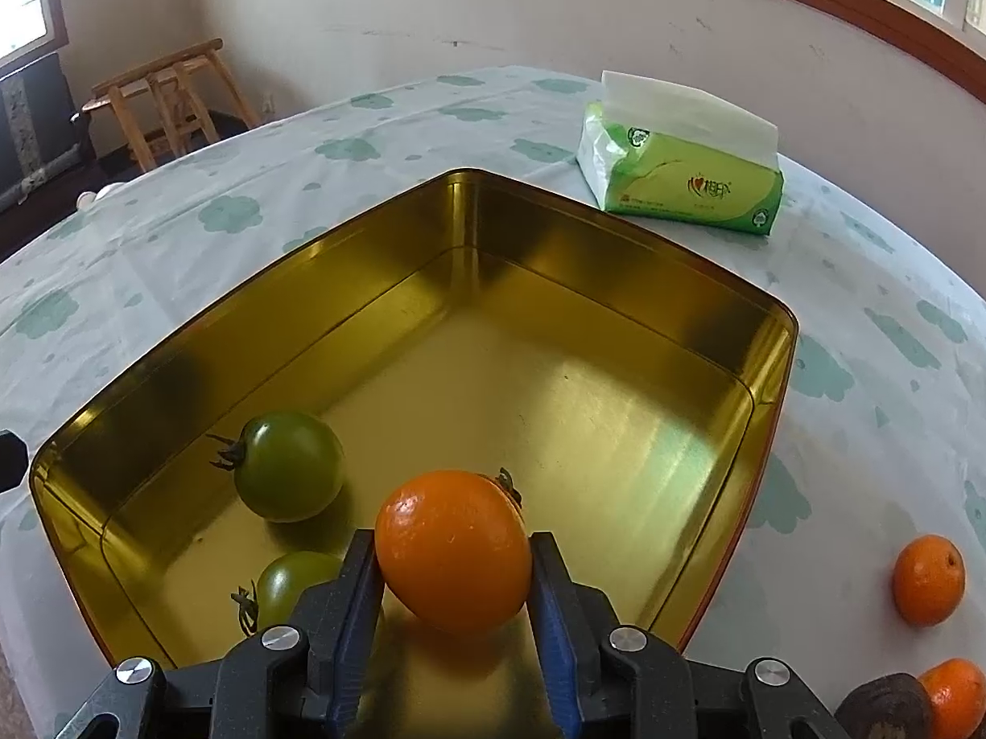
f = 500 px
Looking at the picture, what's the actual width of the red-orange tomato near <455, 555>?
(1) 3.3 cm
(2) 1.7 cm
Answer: 1
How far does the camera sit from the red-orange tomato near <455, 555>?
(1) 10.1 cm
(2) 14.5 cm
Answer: 1
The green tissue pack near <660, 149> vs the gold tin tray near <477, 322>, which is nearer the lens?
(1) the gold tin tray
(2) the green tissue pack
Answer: 1
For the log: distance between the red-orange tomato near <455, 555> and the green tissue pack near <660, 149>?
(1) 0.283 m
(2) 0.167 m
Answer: 1
